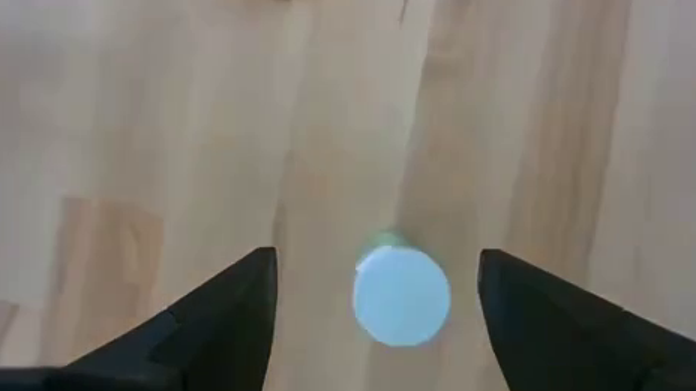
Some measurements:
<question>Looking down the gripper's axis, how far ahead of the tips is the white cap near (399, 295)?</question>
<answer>1.6 centimeters</answer>
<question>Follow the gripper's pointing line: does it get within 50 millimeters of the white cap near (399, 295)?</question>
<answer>yes</answer>
